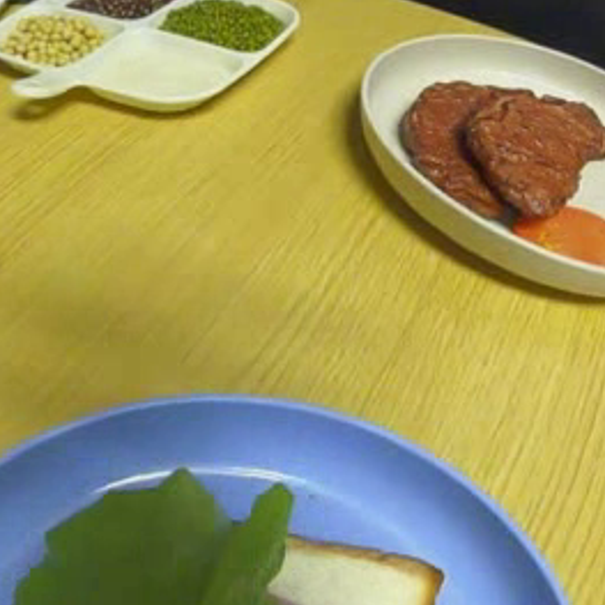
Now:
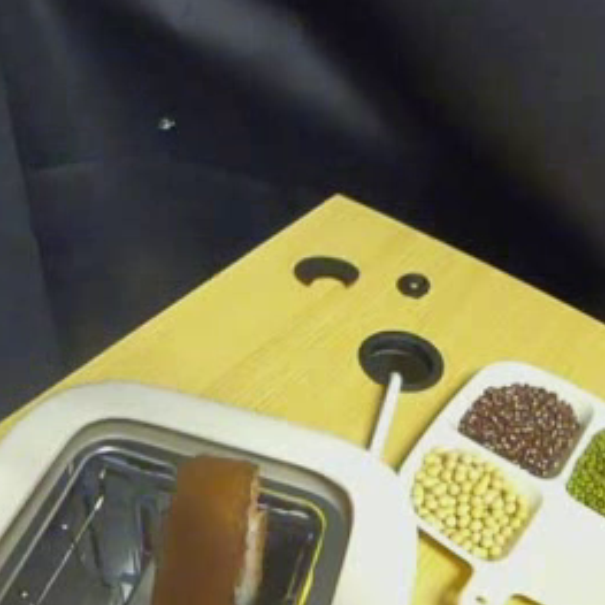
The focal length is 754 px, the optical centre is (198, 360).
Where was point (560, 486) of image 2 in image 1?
[145, 24]
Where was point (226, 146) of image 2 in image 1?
out of view
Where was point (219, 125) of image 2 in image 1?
out of view
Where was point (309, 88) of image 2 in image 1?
out of view
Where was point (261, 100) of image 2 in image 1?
out of view
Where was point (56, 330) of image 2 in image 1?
out of view
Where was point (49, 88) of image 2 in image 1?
out of view
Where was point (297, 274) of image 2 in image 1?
out of view
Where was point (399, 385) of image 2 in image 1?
out of view
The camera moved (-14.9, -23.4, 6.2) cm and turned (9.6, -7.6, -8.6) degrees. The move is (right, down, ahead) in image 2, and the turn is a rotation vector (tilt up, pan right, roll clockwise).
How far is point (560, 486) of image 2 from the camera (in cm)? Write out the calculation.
Match in image 1: (145, 24)
Lens distortion: too large to triangulate
Depth ≈ 38.2 cm
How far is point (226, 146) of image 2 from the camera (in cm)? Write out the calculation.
Match in image 1: out of view, so can't triangulate
Depth ≈ 74.0 cm
